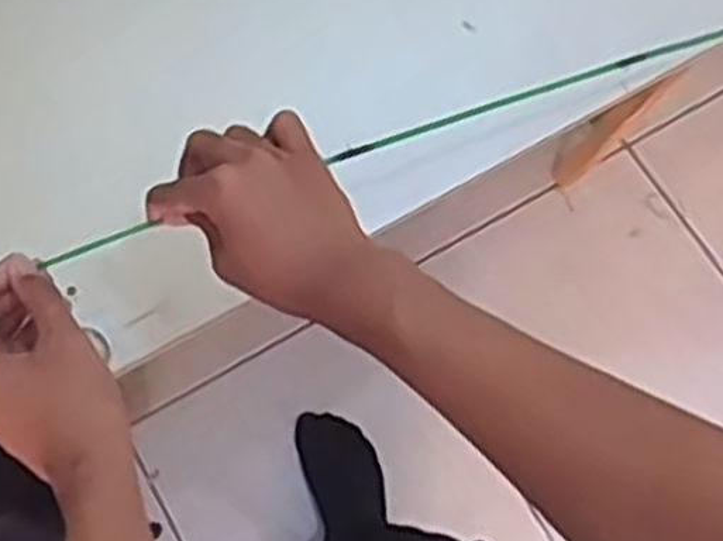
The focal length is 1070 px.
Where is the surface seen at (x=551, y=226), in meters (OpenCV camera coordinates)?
(0.252, -0.064, 1.509)

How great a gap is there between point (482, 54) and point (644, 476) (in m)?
0.423

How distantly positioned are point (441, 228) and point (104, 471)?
3.282 ft

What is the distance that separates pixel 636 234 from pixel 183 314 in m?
0.939

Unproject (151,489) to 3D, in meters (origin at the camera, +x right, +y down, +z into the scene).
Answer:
(-0.261, 0.268, 1.335)

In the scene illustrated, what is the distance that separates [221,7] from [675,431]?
0.470 meters

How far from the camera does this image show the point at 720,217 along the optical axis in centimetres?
153.5

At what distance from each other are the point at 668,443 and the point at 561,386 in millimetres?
46

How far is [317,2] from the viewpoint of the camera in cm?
79.3

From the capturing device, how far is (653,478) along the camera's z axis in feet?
1.468

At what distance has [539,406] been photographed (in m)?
0.474

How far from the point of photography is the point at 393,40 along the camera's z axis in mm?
797

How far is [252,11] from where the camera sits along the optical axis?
78.1 centimetres

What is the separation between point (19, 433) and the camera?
516mm

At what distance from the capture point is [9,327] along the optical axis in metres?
0.567

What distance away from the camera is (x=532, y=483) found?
0.473m

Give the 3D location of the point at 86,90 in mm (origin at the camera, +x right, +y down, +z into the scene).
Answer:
(-200, -130, 751)
